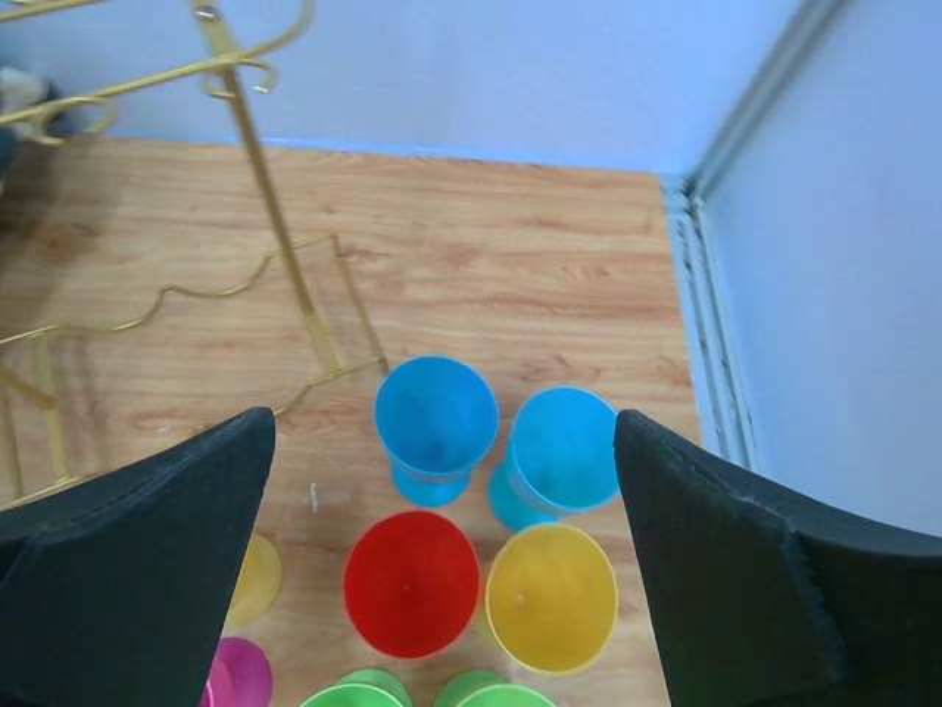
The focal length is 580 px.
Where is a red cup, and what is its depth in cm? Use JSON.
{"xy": [414, 570], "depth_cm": 38.0}
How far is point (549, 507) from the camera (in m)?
0.371
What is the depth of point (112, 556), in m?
0.082
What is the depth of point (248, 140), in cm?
35.9
